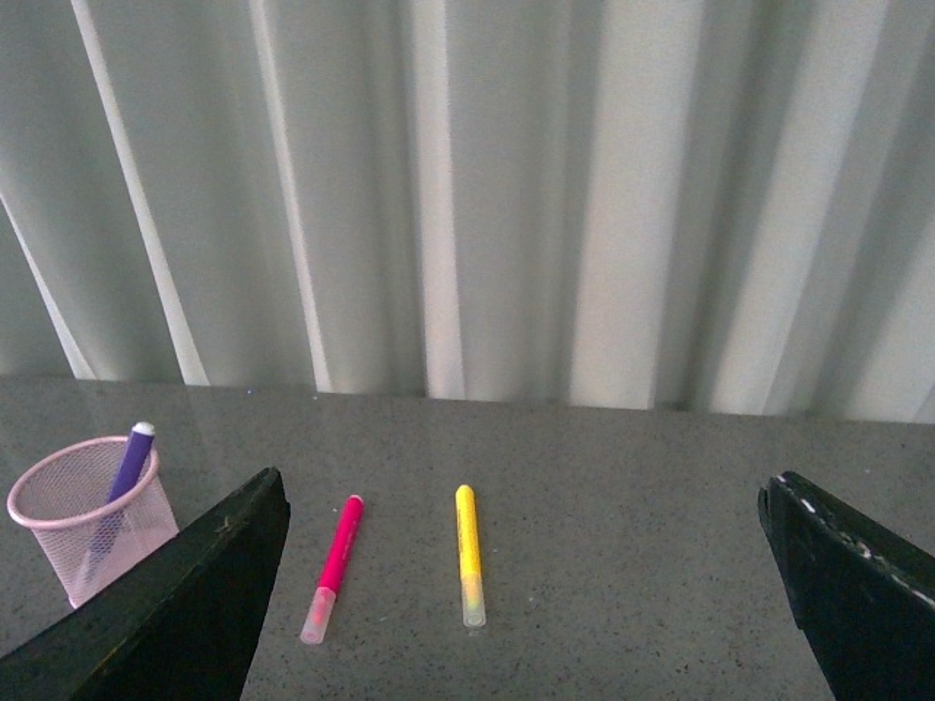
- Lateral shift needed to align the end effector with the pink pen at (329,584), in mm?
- Approximately 110 millimeters left.
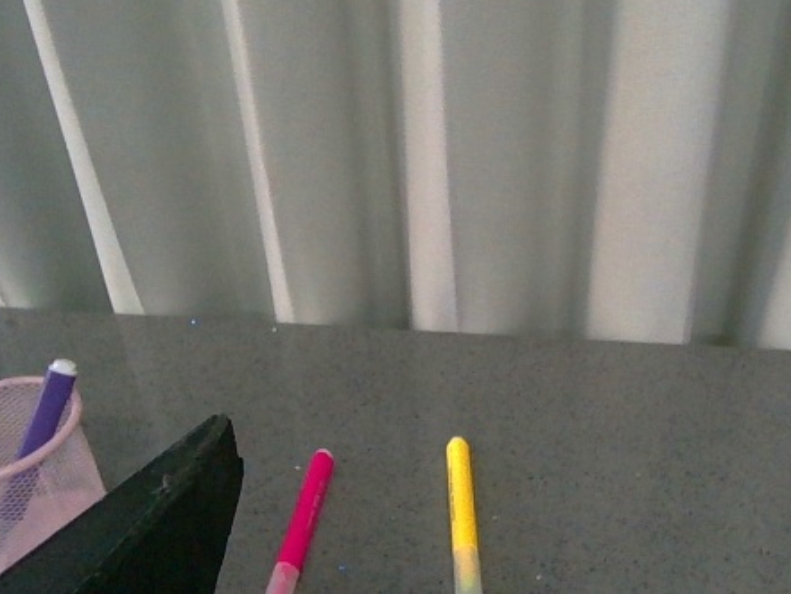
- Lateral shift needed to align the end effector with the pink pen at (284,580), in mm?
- Approximately 111 millimeters left.
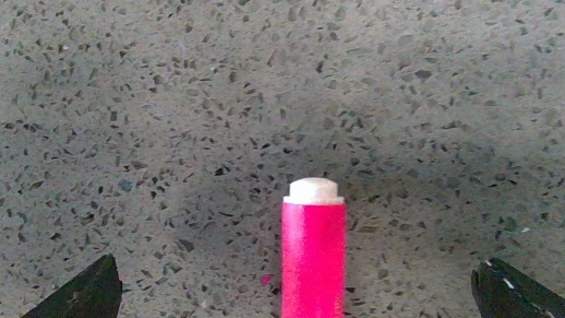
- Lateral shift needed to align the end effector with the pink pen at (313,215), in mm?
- Approximately 6 millimeters right.
